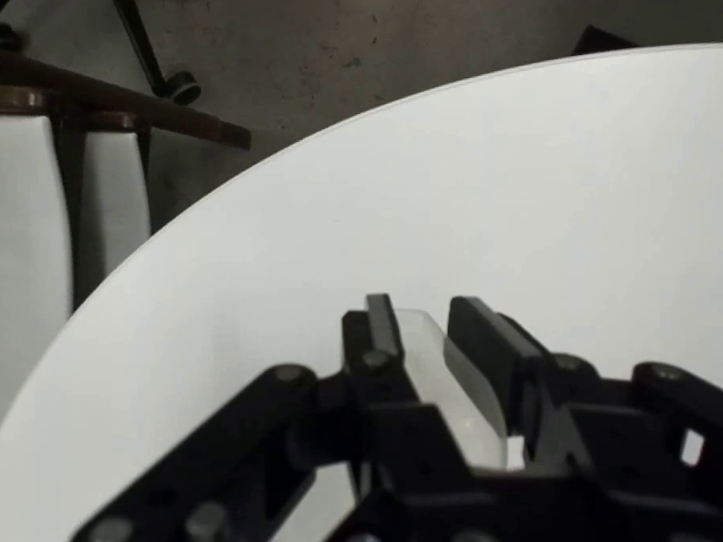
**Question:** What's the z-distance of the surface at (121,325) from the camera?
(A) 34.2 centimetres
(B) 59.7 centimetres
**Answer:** A

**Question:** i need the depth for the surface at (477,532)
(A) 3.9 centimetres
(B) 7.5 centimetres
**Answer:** B

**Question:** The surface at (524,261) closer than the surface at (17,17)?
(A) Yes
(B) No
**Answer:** A

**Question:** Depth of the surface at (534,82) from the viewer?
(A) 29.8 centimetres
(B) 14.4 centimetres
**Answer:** A

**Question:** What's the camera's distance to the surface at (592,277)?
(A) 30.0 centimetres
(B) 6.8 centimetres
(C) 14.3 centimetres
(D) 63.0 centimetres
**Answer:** A

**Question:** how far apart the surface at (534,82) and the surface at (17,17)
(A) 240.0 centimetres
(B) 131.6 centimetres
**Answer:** B

